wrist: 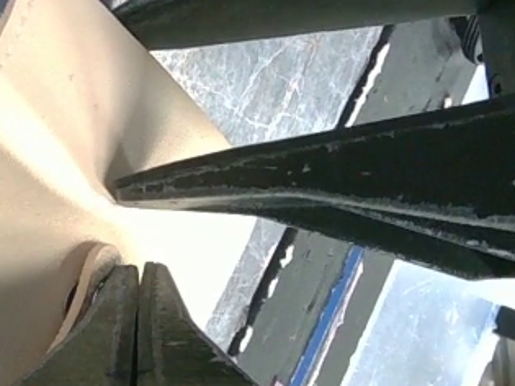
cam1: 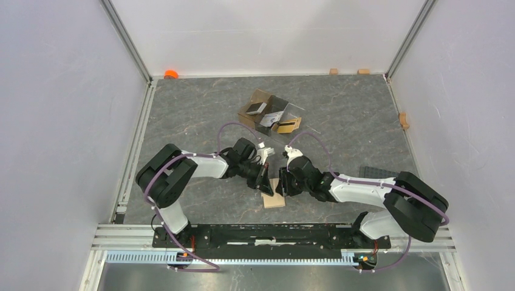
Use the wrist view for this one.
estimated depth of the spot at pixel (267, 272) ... 25 centimetres
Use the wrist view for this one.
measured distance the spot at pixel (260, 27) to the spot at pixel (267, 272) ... 12 centimetres
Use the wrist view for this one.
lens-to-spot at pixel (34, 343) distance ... 13 centimetres
